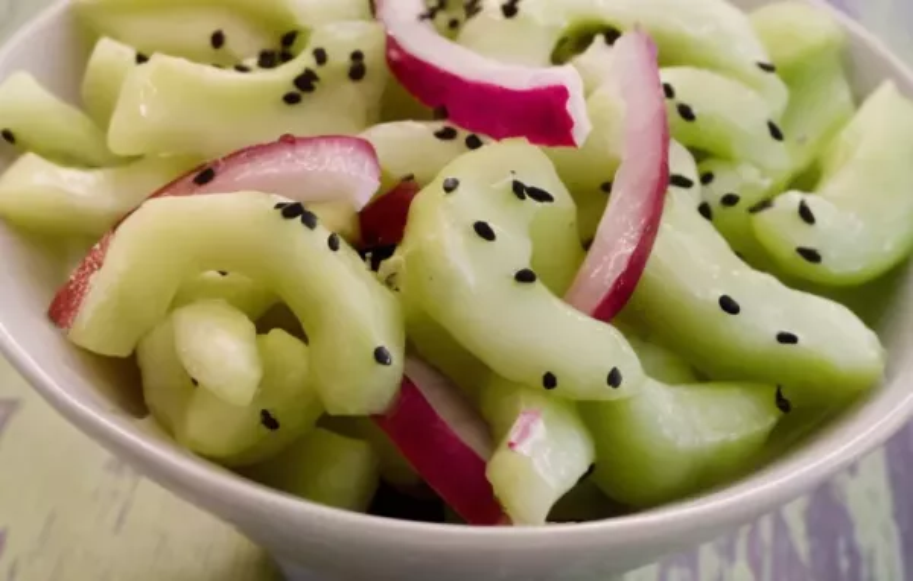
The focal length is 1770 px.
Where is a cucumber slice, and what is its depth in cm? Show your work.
Position in the image: (259, 256)
Opposite edges: (95, 250), (402, 329)
Apparent size = sqrt((402 - 95)^2 + (329 - 250)^2) = 317 px
True size ≈ 3.8 cm
Depth = focal length * true size / apparent size = 1770 * 3.8 / 317 = 21.2 cm
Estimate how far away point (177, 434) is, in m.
0.216
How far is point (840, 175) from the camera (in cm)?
24.5
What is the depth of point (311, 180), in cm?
22.1
